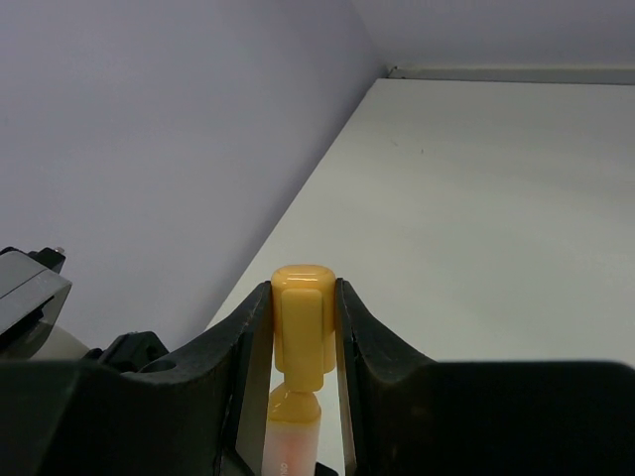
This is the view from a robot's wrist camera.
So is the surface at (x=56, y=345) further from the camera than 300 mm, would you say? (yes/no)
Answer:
no
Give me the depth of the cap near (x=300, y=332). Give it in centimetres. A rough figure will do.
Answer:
around 14 cm
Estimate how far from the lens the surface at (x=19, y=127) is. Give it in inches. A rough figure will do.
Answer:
around 17 in
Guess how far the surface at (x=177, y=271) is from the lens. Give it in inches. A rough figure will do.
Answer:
around 23 in
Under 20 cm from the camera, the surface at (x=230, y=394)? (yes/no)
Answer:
yes
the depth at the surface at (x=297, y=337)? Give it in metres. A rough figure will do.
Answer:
around 0.14 m
